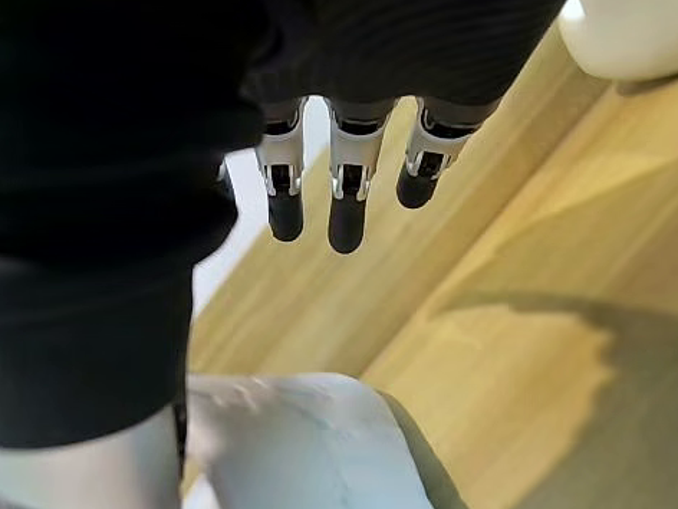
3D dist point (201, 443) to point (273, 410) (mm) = 22
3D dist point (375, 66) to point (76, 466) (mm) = 72
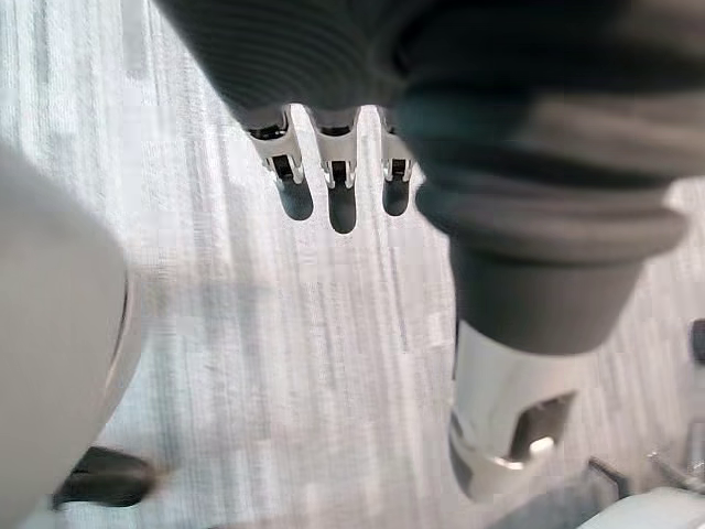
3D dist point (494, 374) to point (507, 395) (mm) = 5
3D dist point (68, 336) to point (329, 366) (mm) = 458
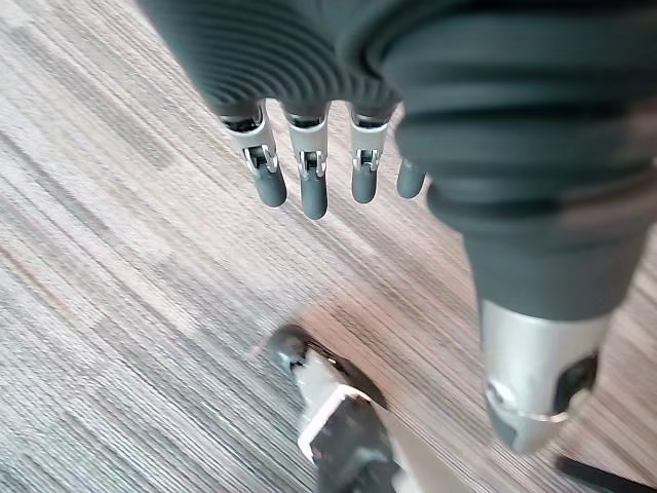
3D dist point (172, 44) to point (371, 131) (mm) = 97
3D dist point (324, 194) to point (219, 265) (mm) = 365
